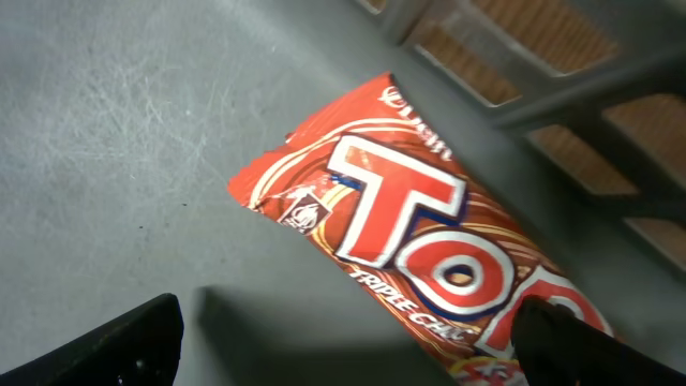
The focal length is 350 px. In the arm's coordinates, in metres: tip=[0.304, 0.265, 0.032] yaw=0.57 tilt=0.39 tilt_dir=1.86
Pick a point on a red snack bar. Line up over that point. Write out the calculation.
Red snack bar: pixel (406, 214)
Going straight down, the gripper lands at: (336, 295)
Gap right in the picture ≈ 0.017 m
Gap up in the picture ≈ 0.028 m
Picture right, in the arm's axes = (cos(yaw), sin(yaw)) = (cos(0.57), sin(0.57)) = (0.842, 0.540)
Picture up, in the arm's axes = (-sin(yaw), cos(yaw)) = (-0.540, 0.842)
Move = gap right × picture right + gap up × picture up = 0.017 × (0.842, 0.540) + 0.028 × (-0.540, 0.842) = (-0.001, 0.033) m
Goal = tip + move = (0.304, 0.265) + (-0.001, 0.033) = (0.303, 0.298) m
Distance to move = √((-0.001)² + 0.033²) = 0.033 m
Lined up to begin with (within 0.02 m)? 0.033 ≥ 0.02, so no
